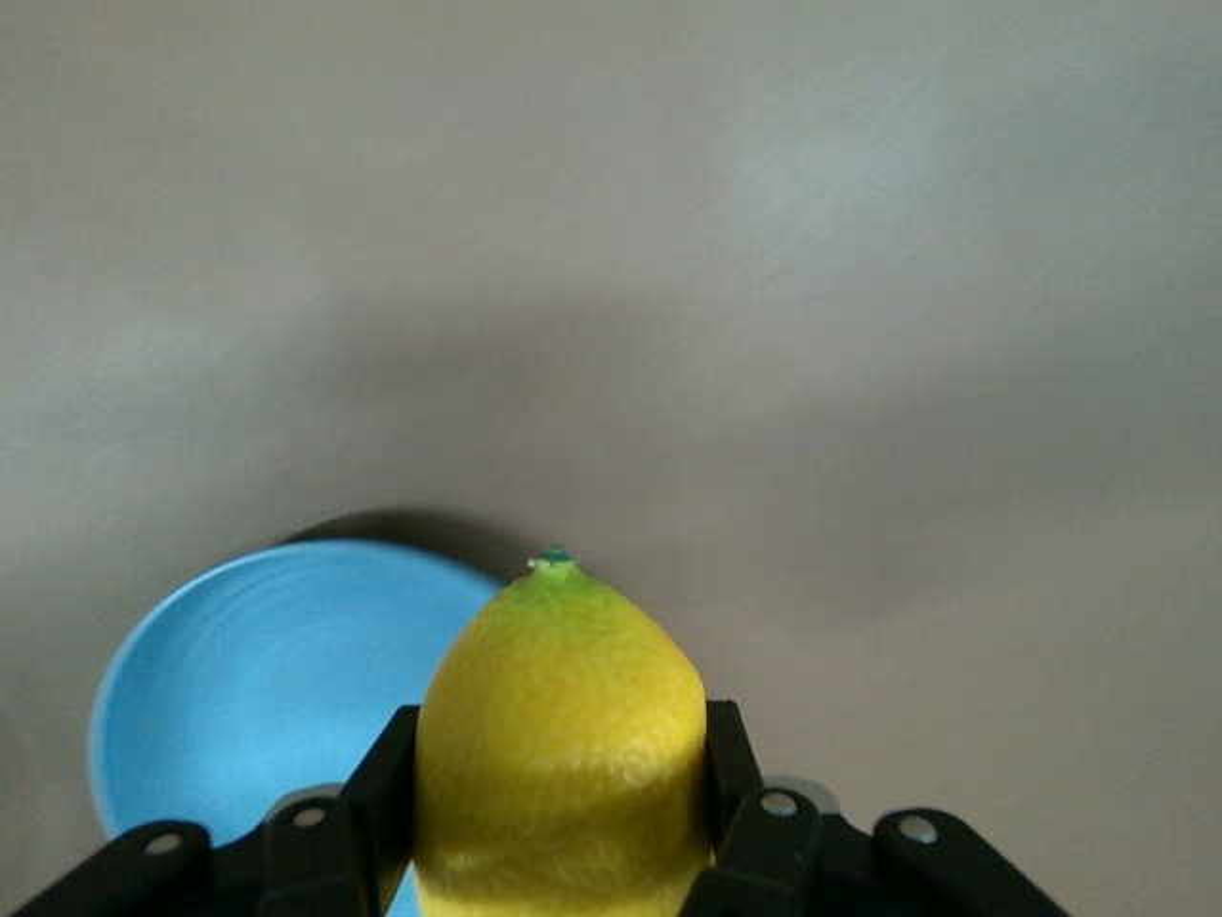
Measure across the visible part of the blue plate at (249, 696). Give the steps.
Physical span ≈ 15.8 cm
Opposite edges: (90, 774), (474, 572)
Span in the image = √((474 - 90)² + (774 - 572)²) = 434 px
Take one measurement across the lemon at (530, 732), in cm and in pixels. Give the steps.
Physical span ≈ 5.0 cm
Opposite edges: (419, 732), (703, 732)
Span in the image = 703 - 419 = 284 px
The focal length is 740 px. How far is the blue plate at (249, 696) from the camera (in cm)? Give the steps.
Depth = focal length · physical span / span in the image = 740 · 15.8 / 434 = 26.9 cm
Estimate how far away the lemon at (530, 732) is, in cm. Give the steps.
Depth = focal length · physical span / span in the image = 740 · 5.0 / 284 = 13.0 cm
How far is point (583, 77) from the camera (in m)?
0.241
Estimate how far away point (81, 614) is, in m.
0.286
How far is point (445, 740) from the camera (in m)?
0.124
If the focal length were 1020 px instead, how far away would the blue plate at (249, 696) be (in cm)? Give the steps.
Depth = focal length · physical span / span in the image = 1020 · 15.8 / 434 = 37.1 cm
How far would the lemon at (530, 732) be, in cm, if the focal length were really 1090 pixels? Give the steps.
Depth = focal length · physical span / span in the image = 1090 · 5.0 / 284 = 19.2 cm
